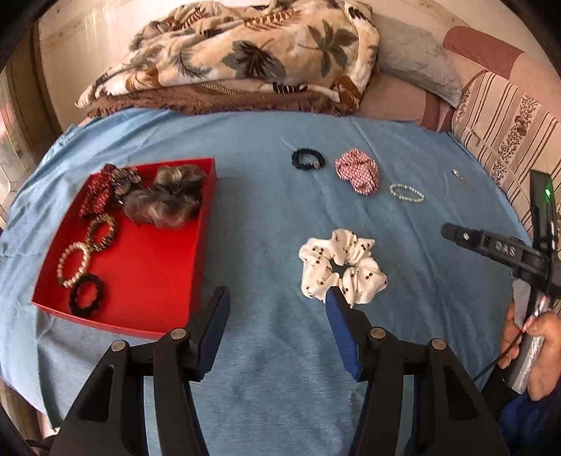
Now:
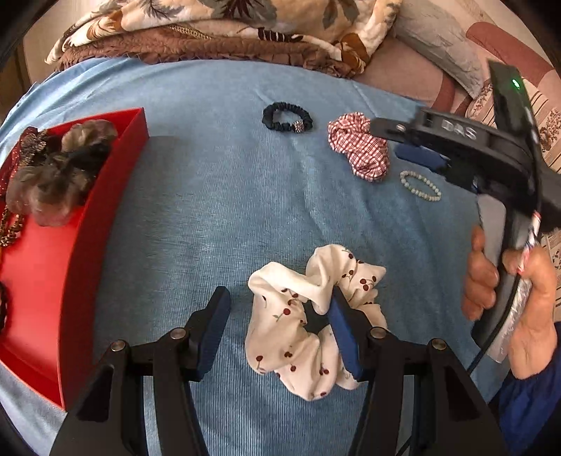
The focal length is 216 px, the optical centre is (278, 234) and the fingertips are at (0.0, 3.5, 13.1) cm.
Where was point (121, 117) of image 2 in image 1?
[202, 163]
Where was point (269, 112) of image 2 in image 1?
[296, 157]
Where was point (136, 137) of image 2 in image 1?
[213, 177]
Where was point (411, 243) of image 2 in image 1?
[400, 231]
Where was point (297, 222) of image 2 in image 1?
[324, 225]
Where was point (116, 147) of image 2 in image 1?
[207, 183]
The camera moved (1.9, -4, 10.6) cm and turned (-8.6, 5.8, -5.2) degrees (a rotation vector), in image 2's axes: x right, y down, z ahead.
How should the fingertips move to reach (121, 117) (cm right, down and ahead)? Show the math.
Same point in image 1: (202, 163)
Lens distortion: too large to triangulate
Estimated depth ≈ 14.1 cm
Right of the camera ≈ -15.0 cm
Down from the camera ≈ -11.2 cm
From the fingertips = (right, down, depth) − fingertips = (-15.0, -11.2, 14.1) − (0.0, 3.5, 13.1) = (-15.0, -14.7, 1.0) cm
Would closing now pinch that exact spot? no
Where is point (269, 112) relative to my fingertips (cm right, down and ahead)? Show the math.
Same point in image 1: (296, 157)
Lens distortion: too large to triangulate
Estimated depth ≈ 20.9 cm
Right of the camera ≈ -1.0 cm
Down from the camera ≈ -13.4 cm
From the fingertips = (right, down, depth) − fingertips = (-1.0, -13.4, 20.9) − (0.0, 3.5, 13.1) = (-1.0, -16.9, 7.8) cm
Would closing now pinch that exact spot? no
